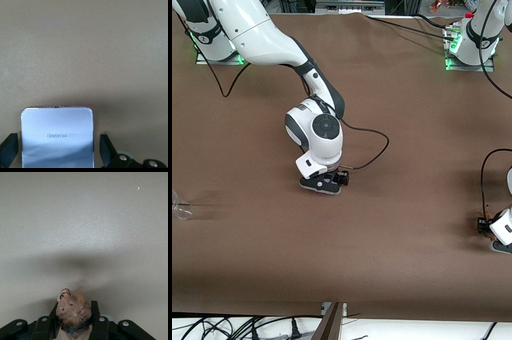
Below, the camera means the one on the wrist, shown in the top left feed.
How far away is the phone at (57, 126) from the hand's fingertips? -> about 0.030 metres
